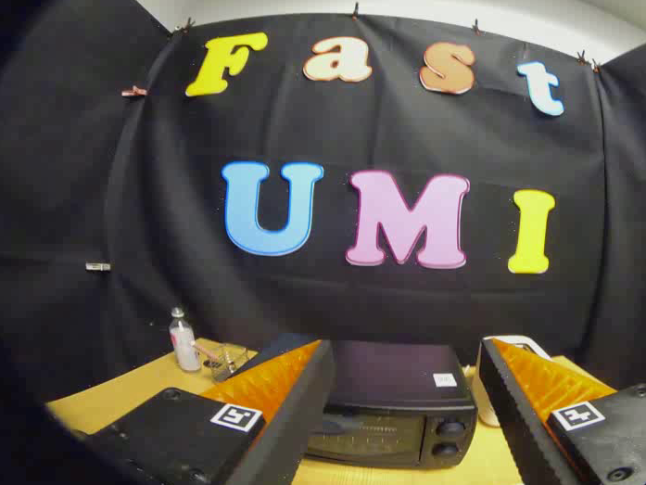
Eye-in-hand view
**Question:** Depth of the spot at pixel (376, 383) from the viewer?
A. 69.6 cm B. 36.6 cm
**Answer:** B

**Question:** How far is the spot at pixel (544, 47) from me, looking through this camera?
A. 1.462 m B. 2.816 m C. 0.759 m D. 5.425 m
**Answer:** C

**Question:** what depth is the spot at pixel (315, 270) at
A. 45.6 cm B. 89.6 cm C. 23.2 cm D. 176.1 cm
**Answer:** B

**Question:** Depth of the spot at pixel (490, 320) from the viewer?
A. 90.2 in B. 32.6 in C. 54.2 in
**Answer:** B

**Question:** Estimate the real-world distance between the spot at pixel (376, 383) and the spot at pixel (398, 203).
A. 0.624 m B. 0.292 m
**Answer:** A

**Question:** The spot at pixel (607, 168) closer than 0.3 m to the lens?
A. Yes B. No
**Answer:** B

